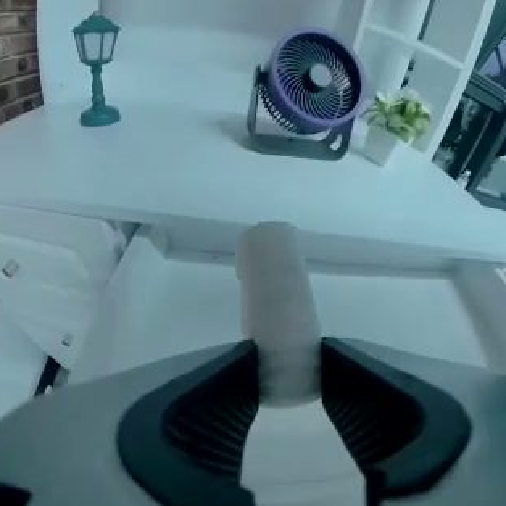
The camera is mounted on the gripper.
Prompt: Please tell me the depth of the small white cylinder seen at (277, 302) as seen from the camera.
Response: 103 millimetres.

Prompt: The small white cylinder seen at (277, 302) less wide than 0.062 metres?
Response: yes

